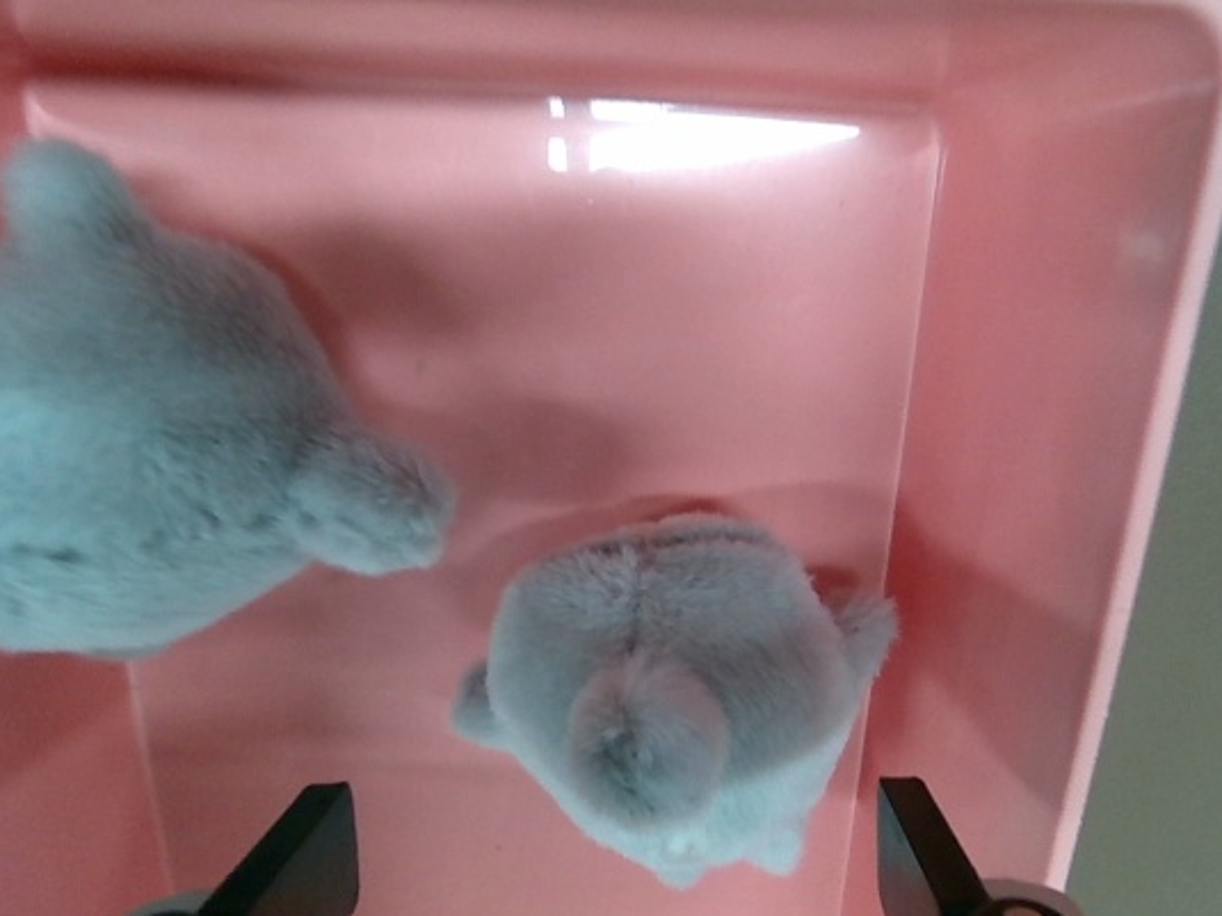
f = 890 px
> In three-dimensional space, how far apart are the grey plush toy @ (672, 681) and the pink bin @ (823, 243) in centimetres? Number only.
11.5
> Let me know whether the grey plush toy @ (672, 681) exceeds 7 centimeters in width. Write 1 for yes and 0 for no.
1
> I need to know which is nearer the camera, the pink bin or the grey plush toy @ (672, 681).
grey plush toy
